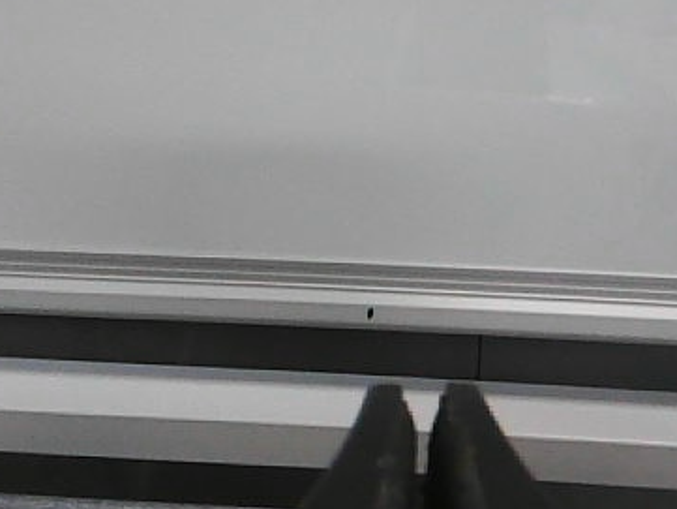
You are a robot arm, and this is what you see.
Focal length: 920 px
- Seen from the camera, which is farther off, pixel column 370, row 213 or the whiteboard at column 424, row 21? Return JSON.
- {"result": "pixel column 370, row 213"}
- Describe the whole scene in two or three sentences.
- A plain, pale grey panel with a faint glare on it fills the upper part of the view. Below it run light-coloured rails separated by dark strips, all tilting slightly down to the right. At the bottom, two dark, blurry gripper fingers point up into the frame.
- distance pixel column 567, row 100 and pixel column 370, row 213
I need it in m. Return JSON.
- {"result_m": 0.052}
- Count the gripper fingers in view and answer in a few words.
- Two gripper fingers.
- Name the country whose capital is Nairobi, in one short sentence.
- Nairobi is the capital of Kenya.
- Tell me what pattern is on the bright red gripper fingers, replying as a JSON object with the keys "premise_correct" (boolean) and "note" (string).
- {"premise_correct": false, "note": "The gripper fingers are not bright red; they are dark grey or black, and no clear pattern can be seen on them."}
